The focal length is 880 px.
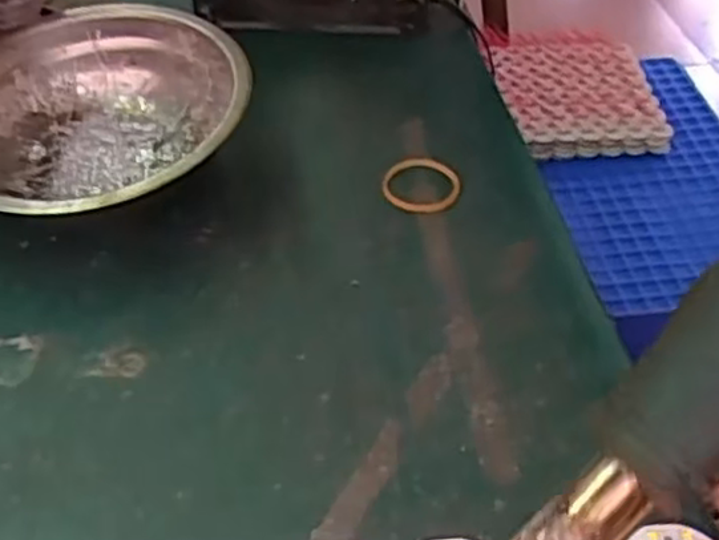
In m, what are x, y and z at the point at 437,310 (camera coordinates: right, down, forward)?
(0.028, 0.014, 0.316)

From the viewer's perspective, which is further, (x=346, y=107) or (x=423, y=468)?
(x=346, y=107)

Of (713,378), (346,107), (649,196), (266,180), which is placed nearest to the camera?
(713,378)

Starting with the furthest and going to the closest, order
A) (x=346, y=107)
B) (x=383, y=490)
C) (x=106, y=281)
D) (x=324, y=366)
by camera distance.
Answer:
(x=346, y=107) → (x=106, y=281) → (x=324, y=366) → (x=383, y=490)

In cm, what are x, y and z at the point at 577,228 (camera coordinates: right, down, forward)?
(26.0, -5.0, 105.7)

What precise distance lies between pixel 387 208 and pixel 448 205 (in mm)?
25

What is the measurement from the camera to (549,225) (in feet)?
1.138

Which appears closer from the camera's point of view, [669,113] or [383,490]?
[383,490]

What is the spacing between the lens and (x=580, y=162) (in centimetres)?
113.7

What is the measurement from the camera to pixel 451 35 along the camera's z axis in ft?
1.482

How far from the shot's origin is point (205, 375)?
295 millimetres

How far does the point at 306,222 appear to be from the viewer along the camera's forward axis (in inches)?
13.81

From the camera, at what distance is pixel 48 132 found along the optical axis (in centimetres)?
38.7

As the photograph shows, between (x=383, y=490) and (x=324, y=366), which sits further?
(x=324, y=366)

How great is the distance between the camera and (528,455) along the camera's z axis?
10.70 inches

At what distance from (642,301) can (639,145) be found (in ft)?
0.878

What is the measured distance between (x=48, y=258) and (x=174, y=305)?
0.195 ft

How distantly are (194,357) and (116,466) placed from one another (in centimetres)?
4.7

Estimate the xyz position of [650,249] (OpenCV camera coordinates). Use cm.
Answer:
(33.8, -2.4, 103.3)

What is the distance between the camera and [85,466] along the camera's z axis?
27.1cm

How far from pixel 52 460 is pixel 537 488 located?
0.489ft

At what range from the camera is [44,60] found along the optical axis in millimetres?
386
